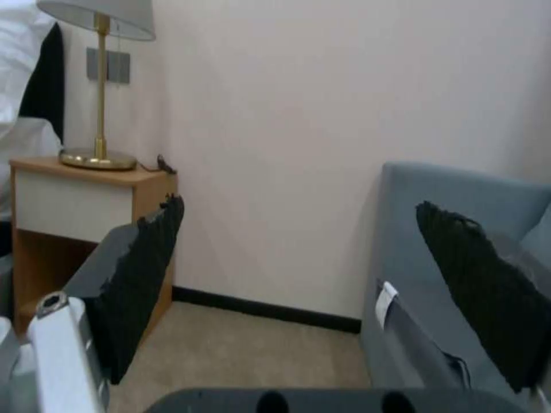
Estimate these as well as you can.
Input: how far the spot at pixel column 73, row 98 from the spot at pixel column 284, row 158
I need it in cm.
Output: ~90.6 centimeters
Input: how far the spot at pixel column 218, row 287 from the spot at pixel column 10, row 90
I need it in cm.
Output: ~90.4 centimeters
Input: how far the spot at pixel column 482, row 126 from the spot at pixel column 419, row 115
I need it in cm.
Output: ~25.4 centimeters
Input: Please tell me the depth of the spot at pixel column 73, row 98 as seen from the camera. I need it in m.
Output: 1.167 meters from the camera.
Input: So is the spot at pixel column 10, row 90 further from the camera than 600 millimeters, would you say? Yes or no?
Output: yes
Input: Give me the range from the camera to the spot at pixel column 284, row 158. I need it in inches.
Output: It's roughly 45.8 inches from the lens.
